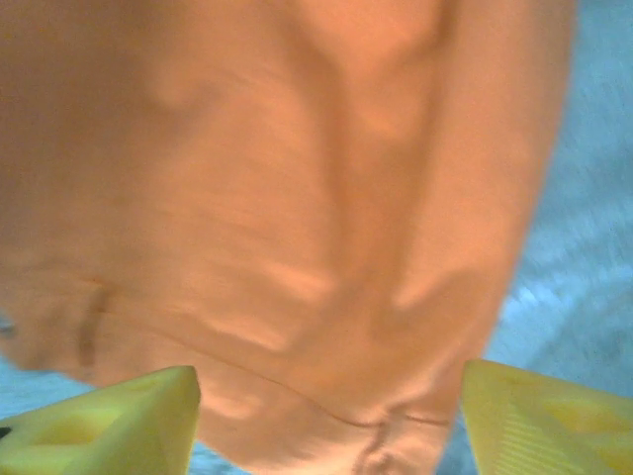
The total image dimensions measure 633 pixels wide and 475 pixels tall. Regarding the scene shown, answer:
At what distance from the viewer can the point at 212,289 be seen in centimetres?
18.0

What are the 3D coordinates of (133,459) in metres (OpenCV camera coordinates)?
(-0.031, 0.037, 0.064)

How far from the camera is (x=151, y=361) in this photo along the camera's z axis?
0.183m

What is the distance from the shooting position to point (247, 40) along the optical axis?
0.538 feet

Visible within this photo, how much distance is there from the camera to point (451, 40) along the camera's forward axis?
15.9 cm

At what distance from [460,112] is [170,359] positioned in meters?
0.172

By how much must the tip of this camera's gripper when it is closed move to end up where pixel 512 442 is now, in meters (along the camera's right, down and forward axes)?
(0.033, 0.002, -0.024)

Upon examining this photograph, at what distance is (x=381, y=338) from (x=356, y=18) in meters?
0.139

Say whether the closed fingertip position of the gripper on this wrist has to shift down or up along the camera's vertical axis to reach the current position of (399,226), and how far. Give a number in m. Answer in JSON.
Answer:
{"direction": "up", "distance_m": 0.040}

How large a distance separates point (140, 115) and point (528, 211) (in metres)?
0.178

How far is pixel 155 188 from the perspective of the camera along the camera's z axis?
17.8 cm

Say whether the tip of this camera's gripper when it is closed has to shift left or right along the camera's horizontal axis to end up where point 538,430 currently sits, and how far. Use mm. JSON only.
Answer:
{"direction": "right", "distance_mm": 33}

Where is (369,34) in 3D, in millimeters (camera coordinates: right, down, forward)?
(20, -85, 161)

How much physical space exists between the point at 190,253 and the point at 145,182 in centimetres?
3.9

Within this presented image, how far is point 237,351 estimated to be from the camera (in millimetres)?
182

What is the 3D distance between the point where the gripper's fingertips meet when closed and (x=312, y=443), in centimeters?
11.0

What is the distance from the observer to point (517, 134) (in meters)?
0.165

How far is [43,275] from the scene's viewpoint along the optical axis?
0.599 feet

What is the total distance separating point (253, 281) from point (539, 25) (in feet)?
0.544

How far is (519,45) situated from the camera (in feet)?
0.526

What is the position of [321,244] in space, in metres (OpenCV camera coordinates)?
(0.000, 0.003, 0.178)

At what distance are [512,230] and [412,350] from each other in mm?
70
